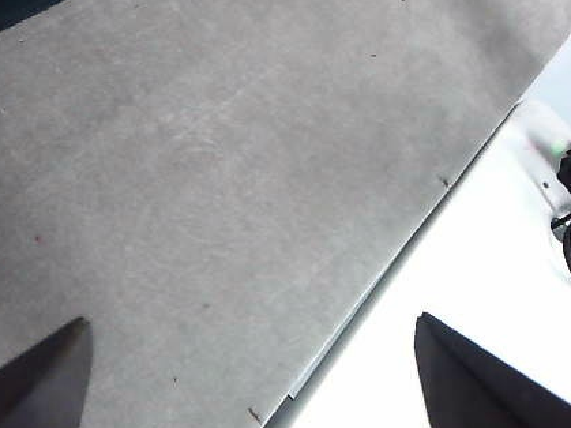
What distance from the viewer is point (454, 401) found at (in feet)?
0.34

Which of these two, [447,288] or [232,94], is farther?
[447,288]

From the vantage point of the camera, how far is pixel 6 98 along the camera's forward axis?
1.042 ft

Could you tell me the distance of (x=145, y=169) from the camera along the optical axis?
13.43 inches

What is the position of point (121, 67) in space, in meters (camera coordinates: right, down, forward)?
(-0.096, -0.086, 0.357)

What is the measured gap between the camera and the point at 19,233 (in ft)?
0.98

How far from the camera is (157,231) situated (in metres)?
0.33

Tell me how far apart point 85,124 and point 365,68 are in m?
0.22

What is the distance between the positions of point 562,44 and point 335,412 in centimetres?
42.8

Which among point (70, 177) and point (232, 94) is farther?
point (232, 94)

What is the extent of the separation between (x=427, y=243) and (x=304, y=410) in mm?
146

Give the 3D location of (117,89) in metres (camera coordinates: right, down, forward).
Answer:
(-0.097, -0.072, 0.351)

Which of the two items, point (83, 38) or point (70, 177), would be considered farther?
point (83, 38)

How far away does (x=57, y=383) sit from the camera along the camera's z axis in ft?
0.34

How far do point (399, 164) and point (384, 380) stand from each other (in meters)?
0.15

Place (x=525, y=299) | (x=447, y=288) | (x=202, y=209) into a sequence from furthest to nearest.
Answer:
1. (x=525, y=299)
2. (x=447, y=288)
3. (x=202, y=209)

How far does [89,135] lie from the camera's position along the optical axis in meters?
0.33

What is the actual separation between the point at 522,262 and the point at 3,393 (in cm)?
42.0

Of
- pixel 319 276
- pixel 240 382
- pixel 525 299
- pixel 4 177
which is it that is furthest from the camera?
pixel 525 299

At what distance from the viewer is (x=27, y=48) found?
13.10 inches

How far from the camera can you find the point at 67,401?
107 mm

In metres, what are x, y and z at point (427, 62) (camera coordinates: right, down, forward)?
(0.111, -0.120, 0.488)
